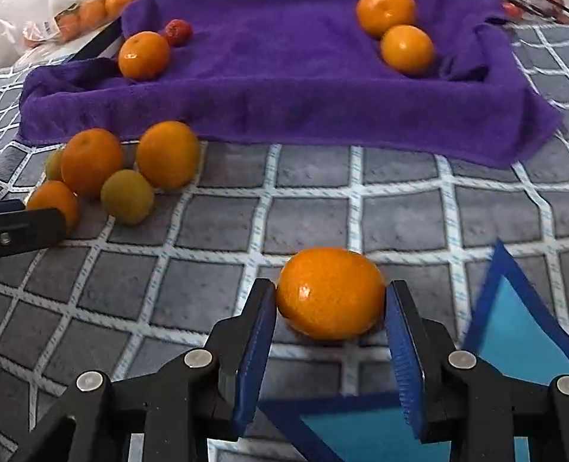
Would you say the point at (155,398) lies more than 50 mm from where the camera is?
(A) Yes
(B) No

A

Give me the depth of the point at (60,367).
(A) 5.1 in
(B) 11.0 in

A

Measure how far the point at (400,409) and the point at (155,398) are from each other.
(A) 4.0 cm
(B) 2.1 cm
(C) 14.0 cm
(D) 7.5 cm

D

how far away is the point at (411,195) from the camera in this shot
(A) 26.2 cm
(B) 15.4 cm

B

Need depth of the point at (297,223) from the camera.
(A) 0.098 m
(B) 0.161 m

B

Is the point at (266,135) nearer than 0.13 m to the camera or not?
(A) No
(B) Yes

A

